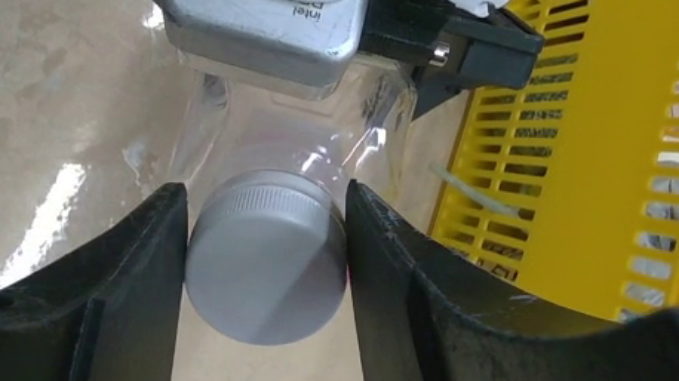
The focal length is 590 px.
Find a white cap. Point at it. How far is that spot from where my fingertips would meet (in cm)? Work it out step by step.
Where the fingertips would meet: at (265, 196), depth ≈ 14.9 cm
White cap: at (267, 266), depth ≈ 13.6 cm
Ahead = object depth - fingertip depth = 13.6 - 14.9 = -1.3 cm
Right of the fingertips ≈ 0.1 cm
Down from the fingertips ≈ 1.5 cm
Distance = sqrt(ahead^2 + right^2 + down^2) = sqrt((-1.3)^2 + 0.1^2 + 1.5^2) = 2.0 cm
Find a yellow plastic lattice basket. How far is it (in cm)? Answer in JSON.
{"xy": [610, 154], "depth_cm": 37.6}
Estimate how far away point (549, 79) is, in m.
0.45
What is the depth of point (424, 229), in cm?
51.1
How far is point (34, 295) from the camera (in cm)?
7.8
